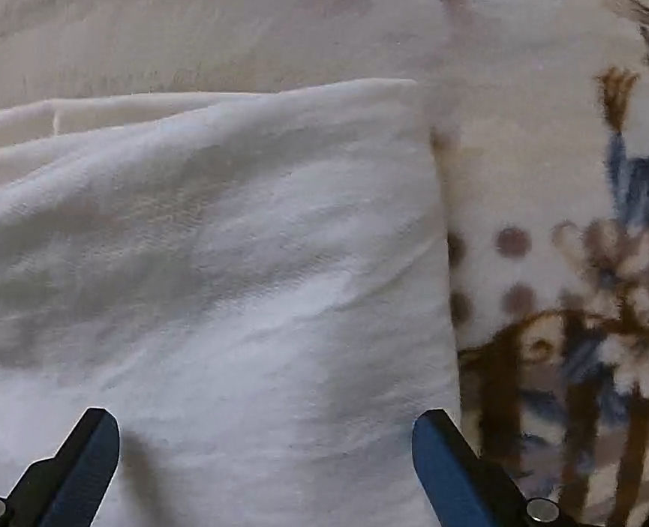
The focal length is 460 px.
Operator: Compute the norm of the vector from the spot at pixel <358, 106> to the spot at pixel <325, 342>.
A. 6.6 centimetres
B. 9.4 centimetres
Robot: A. 6.6 centimetres
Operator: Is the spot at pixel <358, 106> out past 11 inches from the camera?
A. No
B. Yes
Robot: A. No
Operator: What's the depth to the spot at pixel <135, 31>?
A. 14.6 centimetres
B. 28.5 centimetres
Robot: A. 14.6 centimetres
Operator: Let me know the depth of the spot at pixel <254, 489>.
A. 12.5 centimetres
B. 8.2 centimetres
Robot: A. 12.5 centimetres
